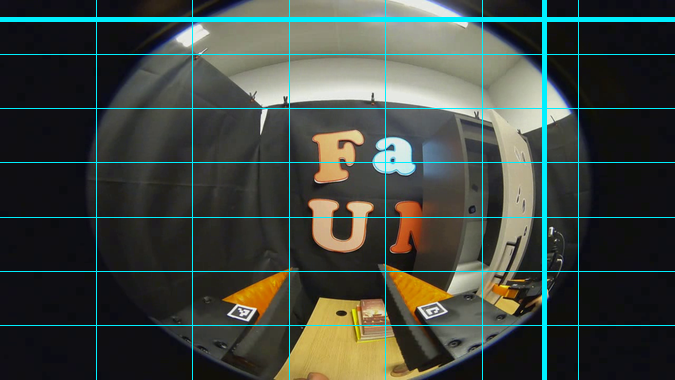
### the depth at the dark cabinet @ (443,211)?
0.48 metres

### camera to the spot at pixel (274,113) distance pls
0.90 metres

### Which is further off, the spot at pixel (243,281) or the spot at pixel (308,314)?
the spot at pixel (308,314)

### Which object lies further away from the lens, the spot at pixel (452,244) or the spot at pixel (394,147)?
the spot at pixel (394,147)

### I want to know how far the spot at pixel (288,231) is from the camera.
0.91 metres

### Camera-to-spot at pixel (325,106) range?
0.90 metres

